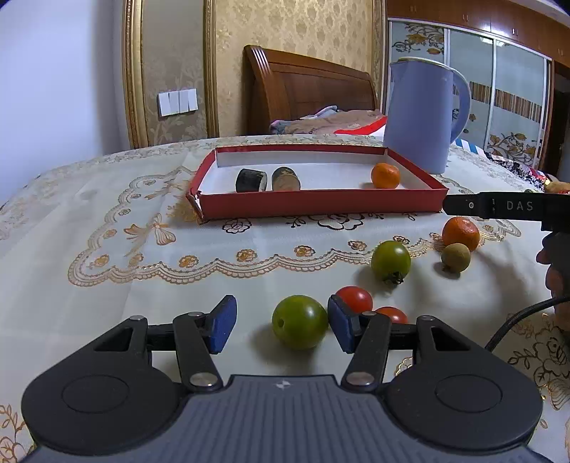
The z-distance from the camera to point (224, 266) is 22.9 centimeters.
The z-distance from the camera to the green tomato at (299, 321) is 14.1 centimeters.
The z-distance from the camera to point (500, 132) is 241.3 centimeters.
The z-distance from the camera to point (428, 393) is 4.9 centimeters.
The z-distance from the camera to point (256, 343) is 16.4 centimeters.
